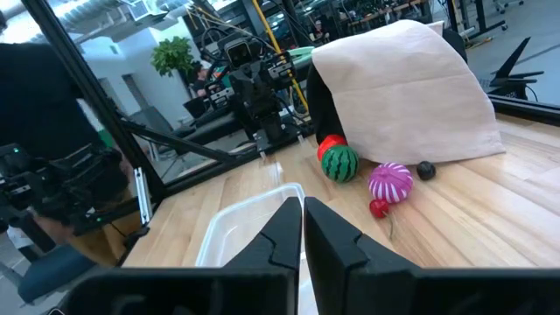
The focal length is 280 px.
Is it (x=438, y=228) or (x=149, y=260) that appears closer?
(x=438, y=228)

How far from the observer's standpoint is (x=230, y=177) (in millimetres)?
721

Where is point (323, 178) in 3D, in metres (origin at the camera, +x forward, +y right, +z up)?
(0.521, 0.080, -0.033)

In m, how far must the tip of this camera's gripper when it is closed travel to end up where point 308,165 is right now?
0.488

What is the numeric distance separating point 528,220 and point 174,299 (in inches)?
13.92

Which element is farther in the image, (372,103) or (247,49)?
(247,49)

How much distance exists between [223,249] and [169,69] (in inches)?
51.73

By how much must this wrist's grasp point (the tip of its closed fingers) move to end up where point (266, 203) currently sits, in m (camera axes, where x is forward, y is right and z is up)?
(0.257, -0.027, -0.037)

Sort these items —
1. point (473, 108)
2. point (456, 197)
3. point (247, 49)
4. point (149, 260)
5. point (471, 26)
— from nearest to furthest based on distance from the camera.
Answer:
1. point (456, 197)
2. point (473, 108)
3. point (149, 260)
4. point (247, 49)
5. point (471, 26)

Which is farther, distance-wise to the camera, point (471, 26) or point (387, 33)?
point (471, 26)

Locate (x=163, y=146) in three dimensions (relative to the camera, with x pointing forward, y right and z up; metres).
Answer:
(0.798, -0.326, 0.037)

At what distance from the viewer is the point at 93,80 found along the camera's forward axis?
68.0 cm

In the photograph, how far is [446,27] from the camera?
39.9cm

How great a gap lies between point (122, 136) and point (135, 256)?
1.055ft

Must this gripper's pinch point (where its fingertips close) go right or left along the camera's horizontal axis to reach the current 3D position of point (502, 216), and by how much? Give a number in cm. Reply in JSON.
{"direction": "right", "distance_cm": 22.0}

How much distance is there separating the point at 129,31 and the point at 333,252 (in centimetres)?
509.7

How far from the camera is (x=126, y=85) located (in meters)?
4.284

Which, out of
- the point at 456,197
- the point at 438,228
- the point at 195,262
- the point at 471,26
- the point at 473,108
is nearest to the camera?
the point at 438,228

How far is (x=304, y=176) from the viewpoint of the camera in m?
0.557

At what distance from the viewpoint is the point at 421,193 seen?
0.373 meters

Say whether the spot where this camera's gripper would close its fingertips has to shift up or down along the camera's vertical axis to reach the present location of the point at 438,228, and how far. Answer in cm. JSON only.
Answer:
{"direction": "down", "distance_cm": 5.7}

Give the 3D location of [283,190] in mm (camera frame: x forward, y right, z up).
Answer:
(357, 6, -38)

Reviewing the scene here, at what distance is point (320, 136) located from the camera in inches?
21.30

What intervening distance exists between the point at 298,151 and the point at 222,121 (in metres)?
0.580

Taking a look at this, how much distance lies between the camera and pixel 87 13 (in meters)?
3.993

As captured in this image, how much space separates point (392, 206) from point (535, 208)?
142 mm

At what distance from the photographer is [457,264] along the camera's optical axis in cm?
26.4
